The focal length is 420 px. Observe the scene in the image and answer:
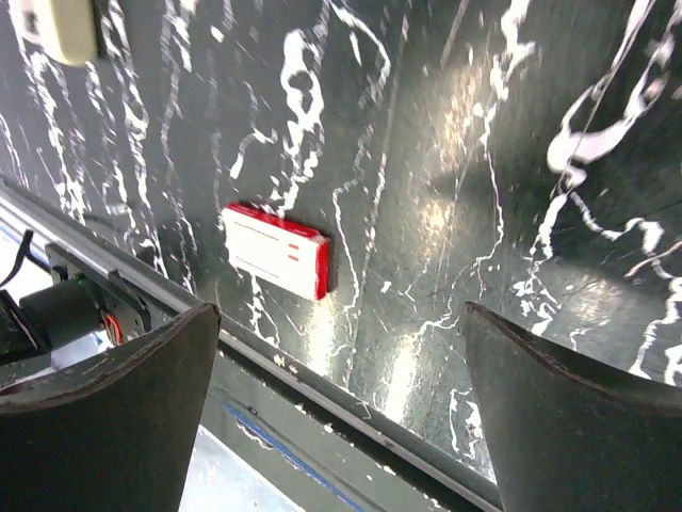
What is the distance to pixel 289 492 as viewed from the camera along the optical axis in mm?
366

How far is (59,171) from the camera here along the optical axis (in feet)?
1.35

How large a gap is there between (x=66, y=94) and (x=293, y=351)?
28.9cm

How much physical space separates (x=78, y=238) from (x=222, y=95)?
32.5cm

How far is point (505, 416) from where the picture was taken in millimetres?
108

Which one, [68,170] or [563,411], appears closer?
[563,411]

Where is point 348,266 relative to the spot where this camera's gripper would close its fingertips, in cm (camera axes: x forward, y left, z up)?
(8.0, -0.4, 1.6)

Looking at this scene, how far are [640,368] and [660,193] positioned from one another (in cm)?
6.9

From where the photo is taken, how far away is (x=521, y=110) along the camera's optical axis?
0.497ft

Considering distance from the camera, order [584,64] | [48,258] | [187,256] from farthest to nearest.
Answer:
[48,258], [187,256], [584,64]

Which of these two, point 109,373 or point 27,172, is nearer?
point 109,373

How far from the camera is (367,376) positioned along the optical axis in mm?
255

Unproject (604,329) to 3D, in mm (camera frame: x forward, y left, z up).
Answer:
(163, -102, -27)

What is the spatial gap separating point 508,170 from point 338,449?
232mm

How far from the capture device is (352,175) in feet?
0.68

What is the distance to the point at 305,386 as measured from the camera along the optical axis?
12.78 inches

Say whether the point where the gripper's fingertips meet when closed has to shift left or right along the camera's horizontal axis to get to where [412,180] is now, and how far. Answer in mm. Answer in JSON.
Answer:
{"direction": "right", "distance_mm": 32}

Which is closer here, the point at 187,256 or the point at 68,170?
the point at 187,256

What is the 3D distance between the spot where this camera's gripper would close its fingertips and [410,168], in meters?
0.08

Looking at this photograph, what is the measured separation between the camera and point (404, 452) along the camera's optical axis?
272mm

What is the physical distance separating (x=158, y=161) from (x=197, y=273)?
88mm

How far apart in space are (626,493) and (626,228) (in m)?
0.11

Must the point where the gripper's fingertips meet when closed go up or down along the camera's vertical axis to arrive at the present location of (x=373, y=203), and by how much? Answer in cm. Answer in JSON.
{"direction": "up", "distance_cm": 4.7}

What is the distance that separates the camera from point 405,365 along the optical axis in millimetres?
233

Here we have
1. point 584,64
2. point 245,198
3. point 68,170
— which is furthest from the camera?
point 68,170

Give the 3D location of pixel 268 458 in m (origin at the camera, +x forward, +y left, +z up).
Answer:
(0.365, 0.068, -0.173)

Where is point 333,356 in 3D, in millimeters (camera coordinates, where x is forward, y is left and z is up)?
(267, 8, -62)
